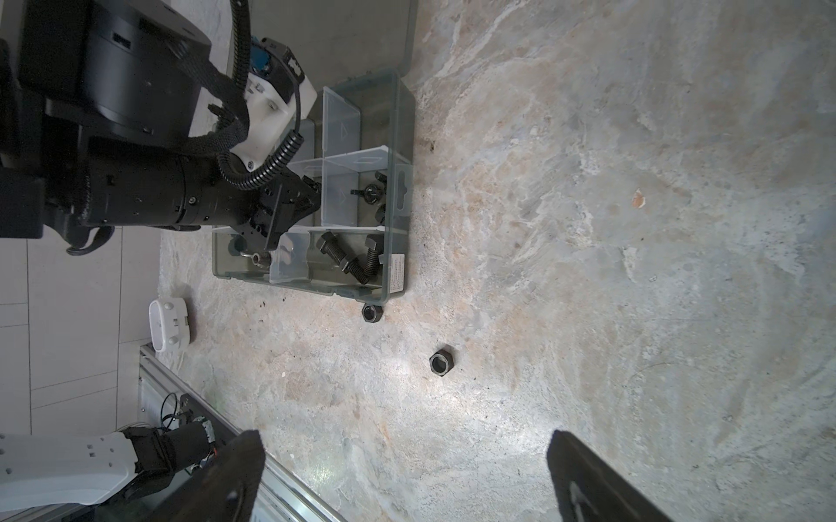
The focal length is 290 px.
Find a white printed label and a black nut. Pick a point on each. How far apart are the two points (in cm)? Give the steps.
White printed label: at (396, 270), depth ≈ 28.7 cm
Black nut: at (442, 357), depth ≈ 29.2 cm
Difference in the image plane ≈ 9.3 cm
Depth difference = 29.2 − 28.7 = 0.5 cm
Straight-line distance = √(difference in the image plane² + depth difference²) = √(9.3² + 0.5²) = 9.3 cm
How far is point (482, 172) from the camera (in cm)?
26.7
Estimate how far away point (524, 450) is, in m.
0.261
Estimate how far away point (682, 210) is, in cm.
20.0
